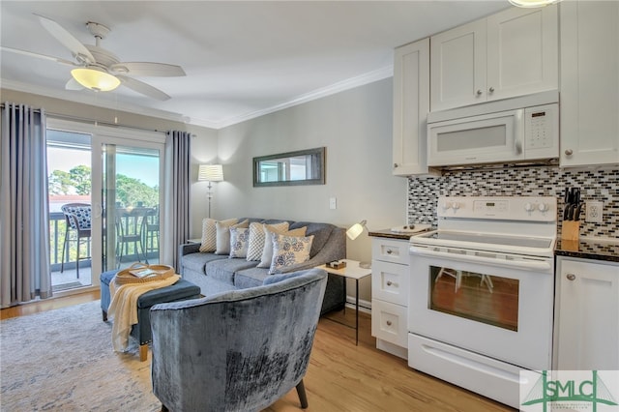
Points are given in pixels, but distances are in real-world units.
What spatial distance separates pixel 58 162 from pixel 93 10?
359cm

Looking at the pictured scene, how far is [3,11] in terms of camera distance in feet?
6.43

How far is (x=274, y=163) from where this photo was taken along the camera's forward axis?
13.1 feet

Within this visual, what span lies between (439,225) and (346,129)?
55.4 inches

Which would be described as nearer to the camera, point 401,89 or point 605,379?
point 605,379

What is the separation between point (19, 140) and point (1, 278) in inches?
57.6

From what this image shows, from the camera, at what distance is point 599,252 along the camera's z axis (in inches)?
57.9

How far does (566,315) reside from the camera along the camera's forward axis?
154cm

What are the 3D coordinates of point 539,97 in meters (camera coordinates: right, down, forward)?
(1.38, -0.65, 1.77)

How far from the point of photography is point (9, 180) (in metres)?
3.10

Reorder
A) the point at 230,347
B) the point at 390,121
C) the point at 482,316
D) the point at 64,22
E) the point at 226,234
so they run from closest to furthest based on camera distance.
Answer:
the point at 230,347
the point at 482,316
the point at 64,22
the point at 390,121
the point at 226,234

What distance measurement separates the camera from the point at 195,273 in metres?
3.51

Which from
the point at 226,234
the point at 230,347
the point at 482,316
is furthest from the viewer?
the point at 226,234

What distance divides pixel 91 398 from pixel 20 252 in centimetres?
240

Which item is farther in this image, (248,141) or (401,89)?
(248,141)

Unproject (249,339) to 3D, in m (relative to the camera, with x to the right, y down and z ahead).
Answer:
(-0.26, 0.57, 1.27)

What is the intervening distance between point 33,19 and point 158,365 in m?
2.49

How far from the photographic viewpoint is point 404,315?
212cm

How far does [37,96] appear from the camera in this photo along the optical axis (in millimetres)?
3375

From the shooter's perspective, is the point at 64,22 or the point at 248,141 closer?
the point at 64,22

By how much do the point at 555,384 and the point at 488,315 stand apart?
43cm

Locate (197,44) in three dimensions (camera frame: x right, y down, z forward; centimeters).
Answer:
(-91, -131, 240)

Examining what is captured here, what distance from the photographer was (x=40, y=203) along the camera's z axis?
10.8ft
